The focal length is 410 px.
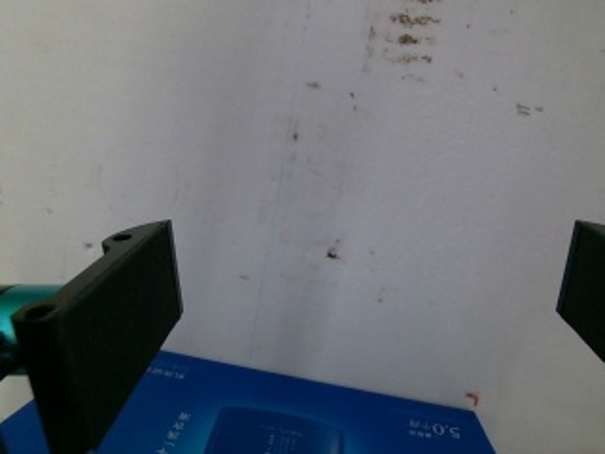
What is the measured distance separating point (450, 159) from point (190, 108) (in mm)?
160

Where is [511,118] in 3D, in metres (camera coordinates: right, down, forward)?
(0.125, -0.065, 0.236)

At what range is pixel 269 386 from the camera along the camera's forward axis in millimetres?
254

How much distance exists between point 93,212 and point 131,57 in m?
0.10

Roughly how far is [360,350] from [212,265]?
0.11 m

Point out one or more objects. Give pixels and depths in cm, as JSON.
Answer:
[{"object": "blue box", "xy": [263, 417], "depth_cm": 22.3}]

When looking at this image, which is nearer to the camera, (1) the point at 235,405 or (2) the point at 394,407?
(1) the point at 235,405

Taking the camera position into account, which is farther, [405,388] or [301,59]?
[405,388]

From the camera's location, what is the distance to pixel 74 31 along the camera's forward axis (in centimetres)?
25.0

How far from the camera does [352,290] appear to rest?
25.8 cm

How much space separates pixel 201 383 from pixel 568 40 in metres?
0.29

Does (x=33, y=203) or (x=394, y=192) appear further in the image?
(x=33, y=203)

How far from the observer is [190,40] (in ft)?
0.80

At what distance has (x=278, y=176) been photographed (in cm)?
25.2

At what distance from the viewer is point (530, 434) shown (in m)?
0.26

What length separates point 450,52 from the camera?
0.23 metres

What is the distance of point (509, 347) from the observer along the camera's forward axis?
256 mm

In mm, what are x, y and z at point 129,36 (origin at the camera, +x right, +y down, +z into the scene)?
(-102, -112, 248)
